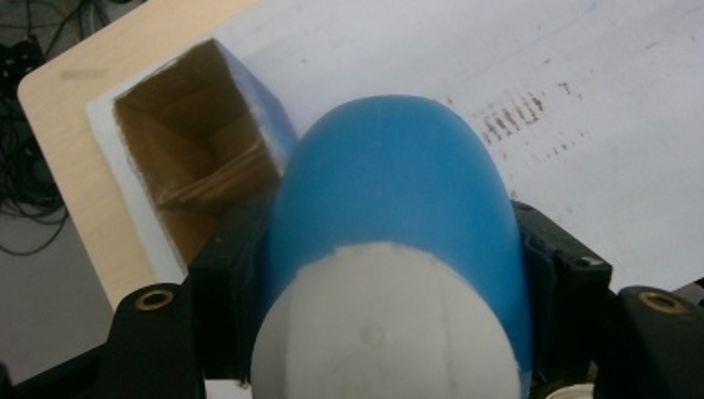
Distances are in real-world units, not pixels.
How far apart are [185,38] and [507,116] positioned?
0.40 metres

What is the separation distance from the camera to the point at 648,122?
1.385ft

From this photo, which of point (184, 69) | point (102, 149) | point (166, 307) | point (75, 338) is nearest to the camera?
point (166, 307)

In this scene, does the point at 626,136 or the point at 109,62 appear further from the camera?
the point at 109,62

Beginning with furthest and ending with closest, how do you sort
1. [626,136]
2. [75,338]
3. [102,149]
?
[75,338] → [102,149] → [626,136]

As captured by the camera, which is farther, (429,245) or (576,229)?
(576,229)

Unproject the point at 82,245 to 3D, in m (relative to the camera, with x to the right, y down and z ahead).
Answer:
(-0.847, 0.146, 1.207)

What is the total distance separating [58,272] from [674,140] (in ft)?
5.01

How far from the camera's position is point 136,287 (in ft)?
1.62

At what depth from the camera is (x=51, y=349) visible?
3.993ft

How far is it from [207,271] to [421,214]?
0.136 feet

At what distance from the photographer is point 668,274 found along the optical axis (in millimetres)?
418

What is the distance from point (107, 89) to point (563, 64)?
55.4 centimetres

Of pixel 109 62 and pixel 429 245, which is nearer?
pixel 429 245

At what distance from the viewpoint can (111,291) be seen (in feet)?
1.64

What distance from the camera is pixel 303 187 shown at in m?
0.09

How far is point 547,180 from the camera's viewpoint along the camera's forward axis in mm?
430

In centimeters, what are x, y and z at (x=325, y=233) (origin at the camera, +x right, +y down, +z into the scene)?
(-0.5, 0.6, 7.6)

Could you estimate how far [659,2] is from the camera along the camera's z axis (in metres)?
0.42

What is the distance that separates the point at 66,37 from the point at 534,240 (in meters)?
1.55

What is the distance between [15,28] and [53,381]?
166.6 cm

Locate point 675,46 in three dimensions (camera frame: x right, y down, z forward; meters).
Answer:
(0.342, -0.162, 0.422)

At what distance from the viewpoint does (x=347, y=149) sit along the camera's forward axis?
8.7 cm
